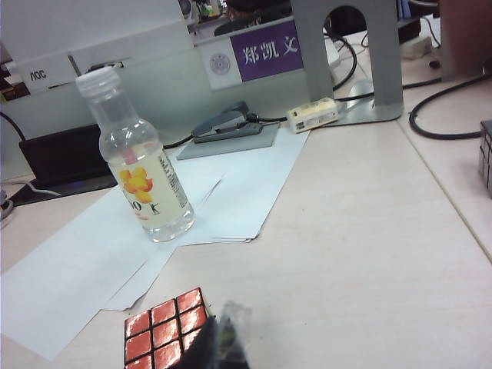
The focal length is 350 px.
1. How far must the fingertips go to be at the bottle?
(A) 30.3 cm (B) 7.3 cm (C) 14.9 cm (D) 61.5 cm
(A)
